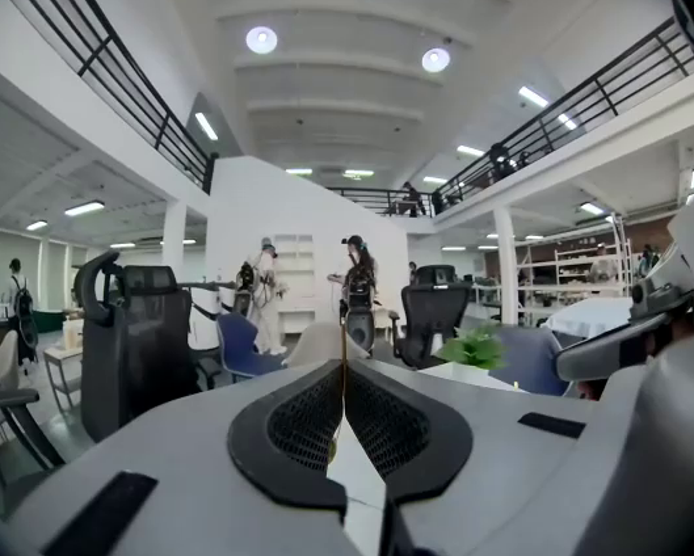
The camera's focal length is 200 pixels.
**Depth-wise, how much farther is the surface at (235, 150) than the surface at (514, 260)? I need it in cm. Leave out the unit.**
109

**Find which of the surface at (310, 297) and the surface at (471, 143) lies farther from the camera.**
surface at (471, 143)

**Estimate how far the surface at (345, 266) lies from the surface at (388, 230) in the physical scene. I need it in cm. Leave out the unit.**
116

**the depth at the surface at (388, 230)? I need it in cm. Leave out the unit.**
373

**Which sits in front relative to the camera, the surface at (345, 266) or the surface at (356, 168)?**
surface at (345, 266)

